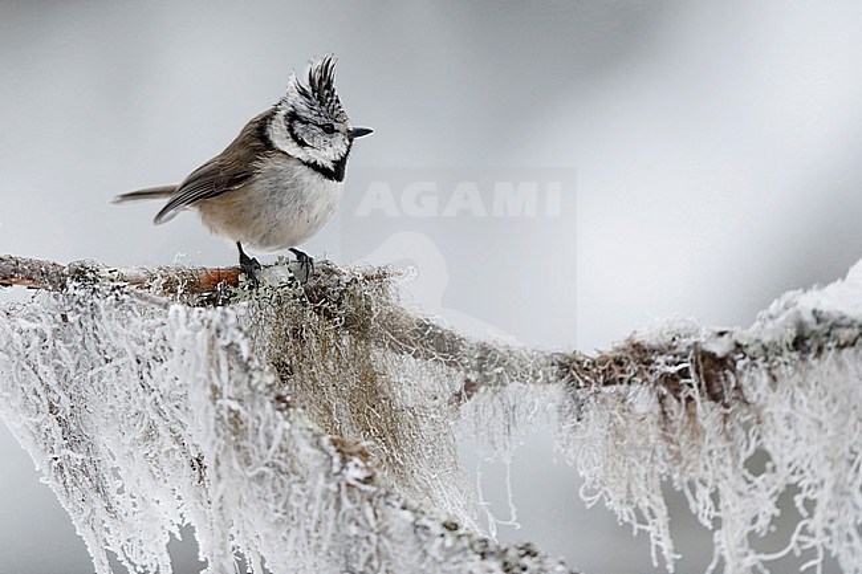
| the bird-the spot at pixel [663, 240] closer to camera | the bird |
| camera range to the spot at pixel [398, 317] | 46.9 centimeters |
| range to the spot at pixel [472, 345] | 45.0 centimeters |
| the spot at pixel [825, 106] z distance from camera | 63.9 centimeters |
